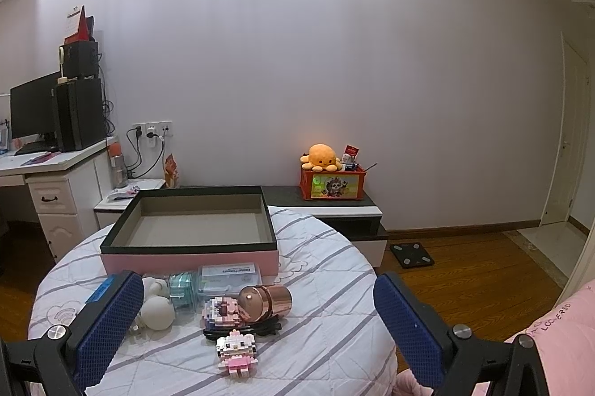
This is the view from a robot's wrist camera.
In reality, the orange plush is seven inches wide.
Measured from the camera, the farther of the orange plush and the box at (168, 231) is the orange plush.
